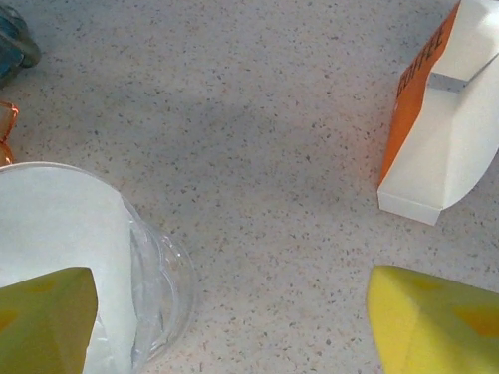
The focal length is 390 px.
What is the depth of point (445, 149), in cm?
33.5
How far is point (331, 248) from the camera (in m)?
0.311
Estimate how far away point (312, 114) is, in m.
0.352
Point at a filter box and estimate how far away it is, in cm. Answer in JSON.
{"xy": [457, 113], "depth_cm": 34.3}
